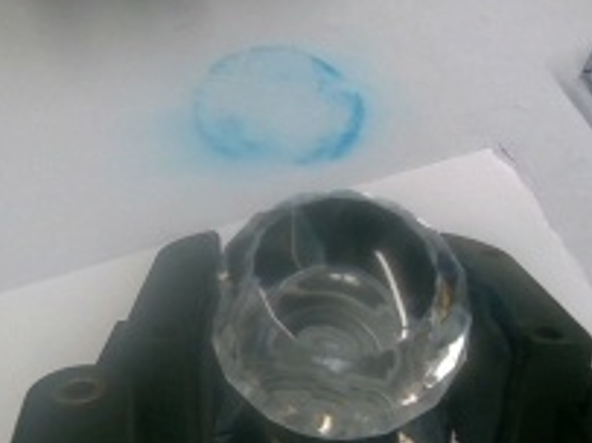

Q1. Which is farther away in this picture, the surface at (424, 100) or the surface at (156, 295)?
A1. surface at (424, 100)

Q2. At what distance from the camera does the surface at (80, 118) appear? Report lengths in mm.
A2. 180

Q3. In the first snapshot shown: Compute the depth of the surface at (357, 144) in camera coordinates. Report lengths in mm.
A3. 177

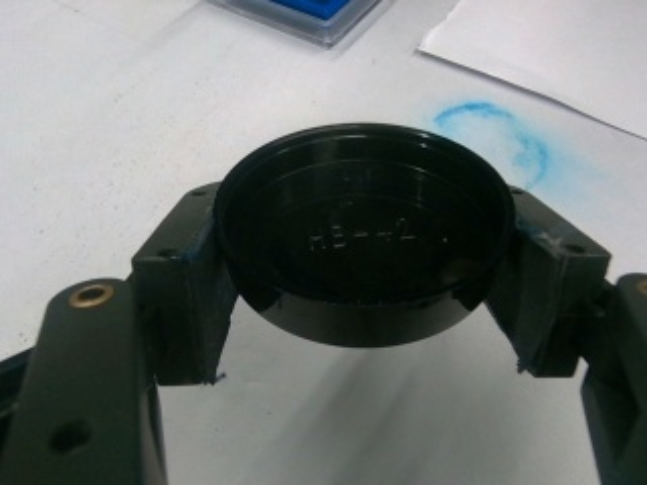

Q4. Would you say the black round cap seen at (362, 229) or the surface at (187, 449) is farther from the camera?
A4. surface at (187, 449)

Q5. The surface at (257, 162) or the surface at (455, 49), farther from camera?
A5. surface at (455, 49)

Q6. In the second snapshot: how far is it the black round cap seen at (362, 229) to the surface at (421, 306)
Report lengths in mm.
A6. 35

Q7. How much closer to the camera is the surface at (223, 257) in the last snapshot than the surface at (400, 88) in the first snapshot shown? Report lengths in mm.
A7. 99

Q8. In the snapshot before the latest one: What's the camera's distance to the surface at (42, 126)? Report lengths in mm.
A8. 178

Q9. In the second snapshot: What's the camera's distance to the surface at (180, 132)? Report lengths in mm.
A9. 194

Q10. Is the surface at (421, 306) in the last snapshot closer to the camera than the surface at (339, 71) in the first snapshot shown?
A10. Yes.

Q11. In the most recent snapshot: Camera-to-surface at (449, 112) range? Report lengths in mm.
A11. 181

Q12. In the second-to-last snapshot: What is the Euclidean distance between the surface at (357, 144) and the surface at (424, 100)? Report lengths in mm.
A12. 26

